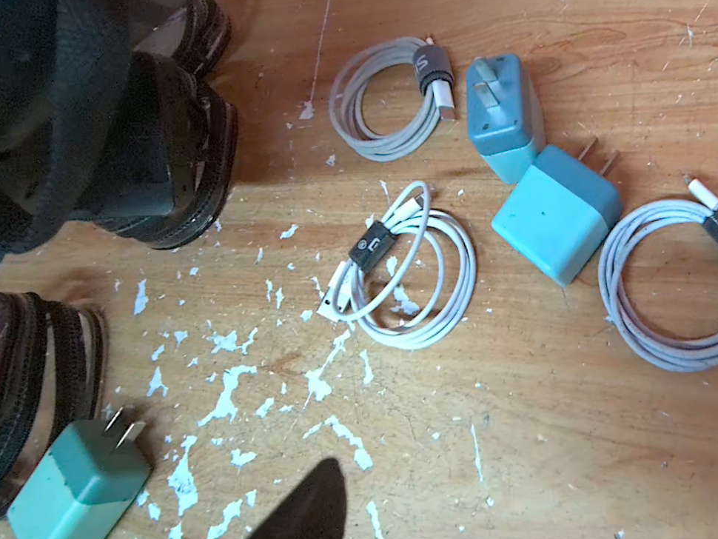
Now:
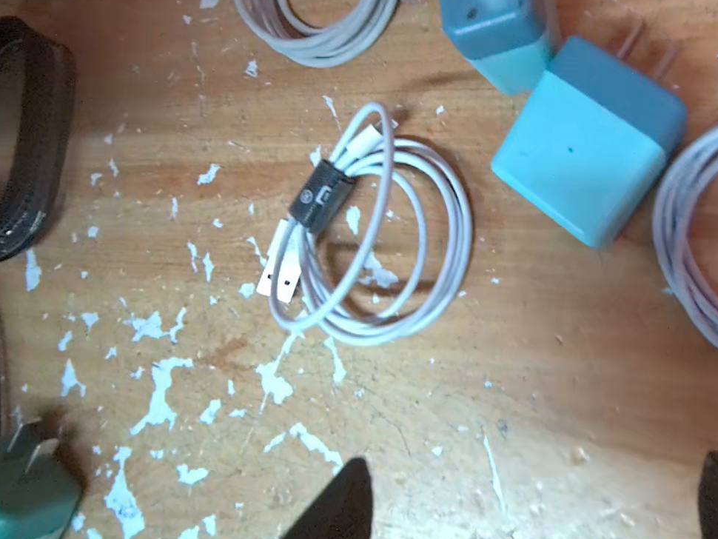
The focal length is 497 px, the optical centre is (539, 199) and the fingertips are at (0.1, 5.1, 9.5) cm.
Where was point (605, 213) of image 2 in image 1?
[564, 258]
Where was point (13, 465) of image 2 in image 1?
[108, 441]
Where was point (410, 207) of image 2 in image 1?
[434, 256]
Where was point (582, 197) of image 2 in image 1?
[549, 246]
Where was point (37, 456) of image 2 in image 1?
[128, 434]
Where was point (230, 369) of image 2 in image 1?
[285, 374]
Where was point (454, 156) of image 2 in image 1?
[467, 223]
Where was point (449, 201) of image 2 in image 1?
[462, 254]
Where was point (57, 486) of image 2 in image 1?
[137, 461]
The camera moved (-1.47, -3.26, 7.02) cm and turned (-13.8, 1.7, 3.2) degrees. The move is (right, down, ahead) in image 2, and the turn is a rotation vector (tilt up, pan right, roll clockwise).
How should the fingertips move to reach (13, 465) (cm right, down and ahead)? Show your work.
Same point in image 1: (108, 441)
Lens distortion: small
Without the rotation = (108, 441) rotated by (13.8, -1.7, -3.2) degrees = (131, 332)
Disparity in y = 332 − 465 = -133 px
Pixels from centre = 332 − 199 = 133 px
Depth = (focal length × move down − pixels from centre × move ahead) ÷ disparity = (497 × (-3.26) − 133 × 7.02) ÷ (-133) = (-1620.22 − 933.66) ÷ (-133) = -2553.88 ÷ (-133) = 19.2 cm
Right of the camera ≈ -20.3 cm
Down from the camera ≈ 9.6 cm
Offset = (right, down, depth) − fingertips = (-20.3, 9.6, 19.2) − (0.1, 5.1, 9.5) = (-20.4, 4.5, 9.7) cm
Between the fingers? no
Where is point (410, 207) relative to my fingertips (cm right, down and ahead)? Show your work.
Same point in image 1: (434, 256)
Lens distortion: small
Without the rotation = (434, 256) rotated by (13.8, -1.7, -3.2) degrees = (418, 142)
Disparity in y = 142 − 207 = -65 px
Pixels from centre = 142 − 199 = -57 px
Depth = (focal length × move down − pixels from centre × move ahead) ÷ disparity = (497 × (-3.26) − (-57) × 7.02) ÷ (-65) = (-1620.22 − (-400.14)) ÷ (-65) = -1220.08 ÷ (-65) = 18.8 cm
Right of the camera = (x − centre x) × depth ÷ focal length = (410 − 539) × 18.8 ÷ 497 = -4.9 cm
Down from the camera = (y − centre y) × depth ÷ focal length = (207 − 199) × 18.8 ÷ 497 = 0.3 cm
Offset = (right, down, depth) − fingertips = (-4.9, 0.3, 18.8) − (0.1, 5.1, 9.5) = (-5.0, -4.8, 9.3) cm
Between the fingers? no
